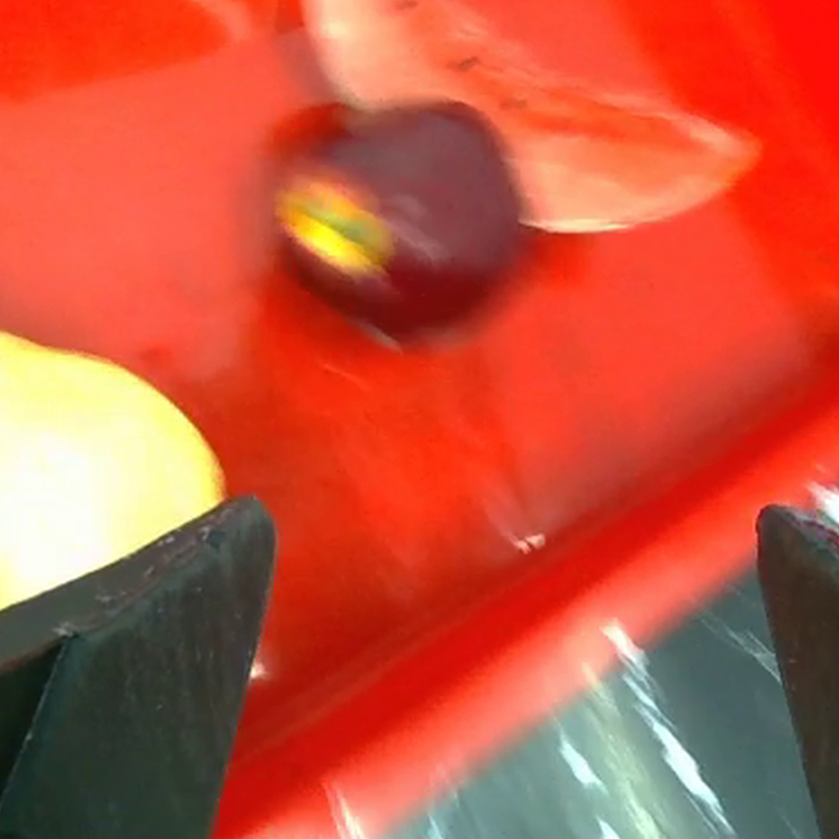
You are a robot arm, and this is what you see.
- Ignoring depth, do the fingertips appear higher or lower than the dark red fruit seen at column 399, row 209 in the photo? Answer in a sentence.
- In the photo, the fingertips appear lower than the dark red fruit seen at column 399, row 209.
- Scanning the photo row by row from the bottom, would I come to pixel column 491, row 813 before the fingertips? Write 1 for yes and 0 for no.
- 1.
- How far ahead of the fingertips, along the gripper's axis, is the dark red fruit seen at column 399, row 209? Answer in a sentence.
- Ignoring sideways offset, the dark red fruit seen at column 399, row 209 is ahead of the fingertips along the tool axis by 13.2 centimeters.
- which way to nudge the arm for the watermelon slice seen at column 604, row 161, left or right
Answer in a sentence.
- The lateral correction needed for the watermelon slice seen at column 604, row 161 is to the right.
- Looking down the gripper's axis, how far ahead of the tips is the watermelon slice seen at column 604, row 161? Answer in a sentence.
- The along-axis distance from the fingertips to the watermelon slice seen at column 604, row 161 works out to 18.2 centimeters.
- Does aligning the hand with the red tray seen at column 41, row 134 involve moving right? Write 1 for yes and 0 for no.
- 0
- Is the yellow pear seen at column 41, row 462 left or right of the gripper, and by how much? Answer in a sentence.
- The off-center distance of the yellow pear seen at column 41, row 462 from the gripper centerline is 11.1 centimeters to the left.
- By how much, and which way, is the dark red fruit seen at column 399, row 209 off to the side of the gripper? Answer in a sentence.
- Centering the tool tip on the dark red fruit seen at column 399, row 209 calls for a sideways translation of 3.8 centimeters to the left.
